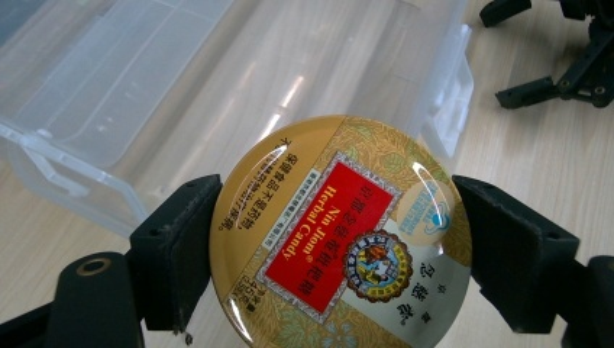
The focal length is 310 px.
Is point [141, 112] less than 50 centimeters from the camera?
yes

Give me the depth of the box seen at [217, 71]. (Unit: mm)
294 millimeters

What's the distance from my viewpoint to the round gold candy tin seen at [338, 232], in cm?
7.8 centimeters

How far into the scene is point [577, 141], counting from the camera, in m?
0.275 meters

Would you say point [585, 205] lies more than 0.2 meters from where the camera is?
yes

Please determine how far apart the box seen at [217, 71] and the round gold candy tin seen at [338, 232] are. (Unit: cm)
25.9 centimeters

